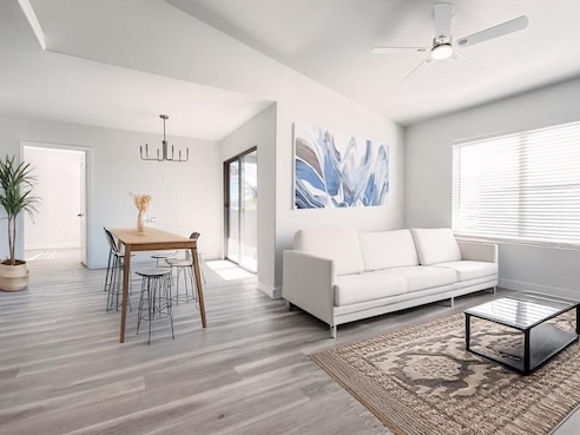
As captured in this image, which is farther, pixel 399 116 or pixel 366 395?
pixel 399 116

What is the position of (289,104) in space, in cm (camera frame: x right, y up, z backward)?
(1, 143, -395)

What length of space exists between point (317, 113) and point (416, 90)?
4.31 feet

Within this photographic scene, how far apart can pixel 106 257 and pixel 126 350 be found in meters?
3.75

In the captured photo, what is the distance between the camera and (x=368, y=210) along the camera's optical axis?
4763mm

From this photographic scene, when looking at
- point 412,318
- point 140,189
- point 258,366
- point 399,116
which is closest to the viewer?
point 258,366

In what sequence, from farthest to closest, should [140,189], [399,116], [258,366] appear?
1. [140,189]
2. [399,116]
3. [258,366]

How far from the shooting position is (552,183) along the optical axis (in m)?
3.61

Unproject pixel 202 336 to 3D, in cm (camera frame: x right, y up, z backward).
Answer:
(-74, -102, -272)

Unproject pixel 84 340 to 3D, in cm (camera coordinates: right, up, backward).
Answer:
(-167, -100, -266)

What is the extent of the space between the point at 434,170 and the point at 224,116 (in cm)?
336

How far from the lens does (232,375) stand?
6.87ft

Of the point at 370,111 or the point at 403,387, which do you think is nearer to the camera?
the point at 403,387

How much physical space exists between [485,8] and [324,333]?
308 centimetres

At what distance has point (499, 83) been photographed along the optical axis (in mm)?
3617

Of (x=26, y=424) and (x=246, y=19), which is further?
(x=246, y=19)

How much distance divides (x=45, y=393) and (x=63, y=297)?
2.29 m

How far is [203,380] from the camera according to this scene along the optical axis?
2043 millimetres

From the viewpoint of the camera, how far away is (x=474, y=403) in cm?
174

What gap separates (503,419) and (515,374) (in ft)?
1.88

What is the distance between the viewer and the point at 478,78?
3.56m

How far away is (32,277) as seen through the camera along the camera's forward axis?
195 inches

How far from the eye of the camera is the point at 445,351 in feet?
7.73
